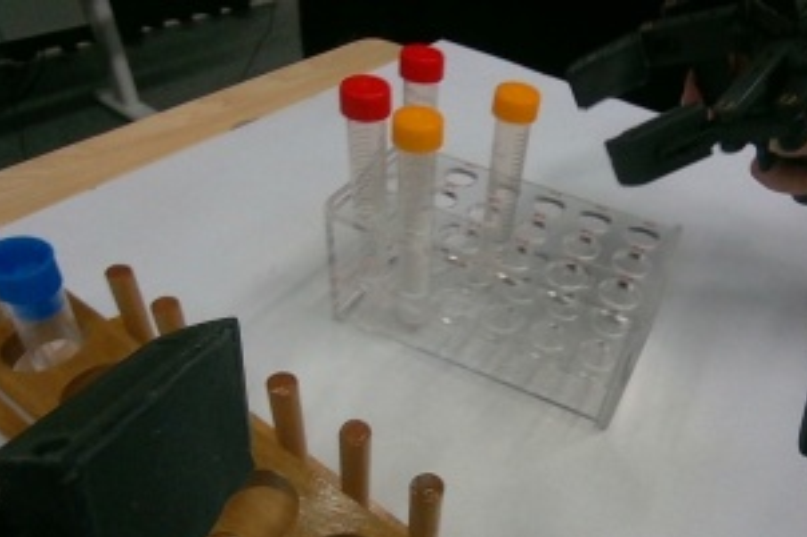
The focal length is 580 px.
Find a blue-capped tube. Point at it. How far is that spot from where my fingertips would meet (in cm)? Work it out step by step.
Where the fingertips would meet: pixel (519, 360), depth ≈ 11.4 cm
Blue-capped tube: pixel (14, 260), depth ≈ 15.3 cm
Ahead = object depth - fingertip depth = 15.3 - 11.4 = 3.9 cm
Right of the fingertips ≈ -13.0 cm
Down from the fingertips ≈ -2.4 cm
Distance = √(ahead² + right² + down²) = √(3.9² + (-13.0)² + (-2.4)²) = 13.8 cm
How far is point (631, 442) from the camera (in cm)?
27.7
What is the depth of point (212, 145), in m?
0.428
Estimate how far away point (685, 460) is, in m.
0.272
